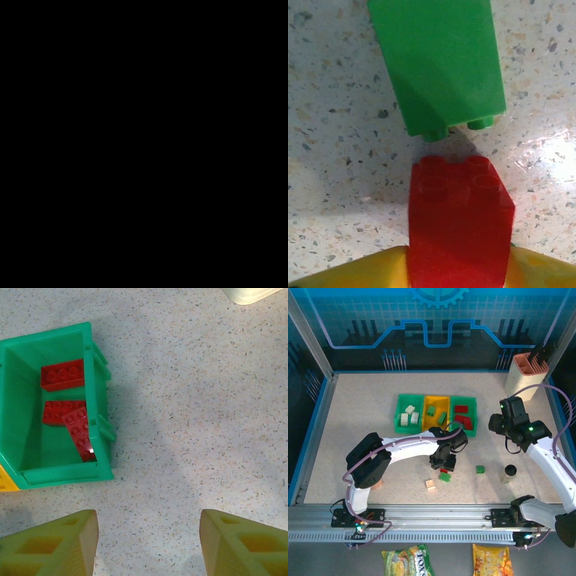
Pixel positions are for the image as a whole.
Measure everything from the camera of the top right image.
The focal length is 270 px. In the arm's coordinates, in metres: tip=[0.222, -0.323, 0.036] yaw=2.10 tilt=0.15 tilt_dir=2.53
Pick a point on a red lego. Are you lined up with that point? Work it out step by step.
Red lego: at (458, 229)
Where the gripper would land: (457, 261)
Offset right in the image ≈ -0.001 m
Offset up in the image ≈ 0.019 m
Image right, in the arm's axes = (cos(yaw), sin(yaw)) = (cos(2.10), sin(2.10)) = (-0.505, 0.863)
Image up, in the arm's axes = (-sin(yaw), cos(yaw)) = (-0.863, -0.505)
Move = offset right × image right + offset up × image up = -0.001 × (-0.505, 0.863) + 0.019 × (-0.863, -0.505) = (-0.016, -0.010) m
New position = tip + move = (0.222, -0.323) + (-0.016, -0.010) = (0.206, -0.333) m
Length of the move = √((-0.016)² + (-0.010)²) = 0.019 m
Lined up (within 0.02 m)? 0.019 < 0.02, so yes
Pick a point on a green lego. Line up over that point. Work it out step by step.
Green lego: at (441, 63)
Where the gripper would land: (457, 261)
Offset right in the image ≈ -0.003 m
Offset up in the image ≈ 0.064 m
Image right, in the arm's axes = (cos(yaw), sin(yaw)) = (cos(2.10), sin(2.10)) = (-0.505, 0.863)
Image up, in the arm's axes = (-sin(yaw), cos(yaw)) = (-0.863, -0.505)
Move = offset right × image right + offset up × image up = -0.003 × (-0.505, 0.863) + 0.064 × (-0.863, -0.505) = (-0.054, -0.035) m
New position = tip + move = (0.222, -0.323) + (-0.054, -0.035) = (0.168, -0.358) m
Length of the move = √((-0.054)² + (-0.035)²) = 0.064 m
Lined up to begin with (within 0.02 m)? 0.064 ≥ 0.02, so no
